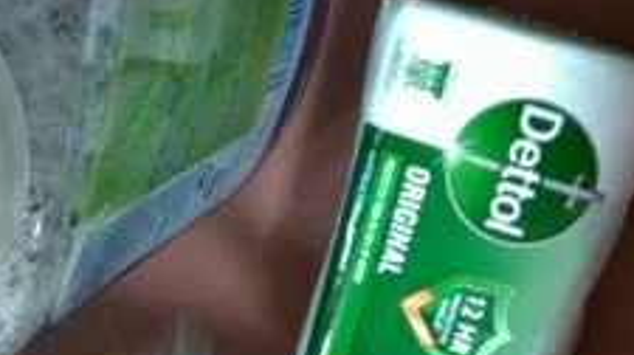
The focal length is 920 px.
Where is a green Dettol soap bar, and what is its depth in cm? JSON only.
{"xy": [514, 116], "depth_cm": 16.8}
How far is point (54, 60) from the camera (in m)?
0.11
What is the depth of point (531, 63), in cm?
16.5
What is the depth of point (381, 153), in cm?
17.7
